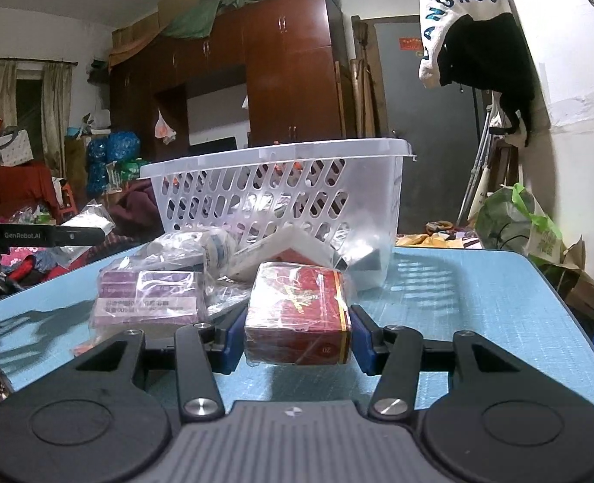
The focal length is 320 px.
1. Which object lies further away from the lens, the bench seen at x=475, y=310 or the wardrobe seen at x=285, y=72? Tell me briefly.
The wardrobe is further.
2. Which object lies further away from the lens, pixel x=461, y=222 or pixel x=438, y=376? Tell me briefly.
Pixel x=461, y=222 is further.
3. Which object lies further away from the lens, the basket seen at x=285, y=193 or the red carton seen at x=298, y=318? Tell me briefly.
The basket is further.
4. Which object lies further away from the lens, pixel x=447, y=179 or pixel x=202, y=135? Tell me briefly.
Pixel x=202, y=135 is further.
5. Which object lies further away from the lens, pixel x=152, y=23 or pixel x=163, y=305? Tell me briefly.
Pixel x=152, y=23 is further.
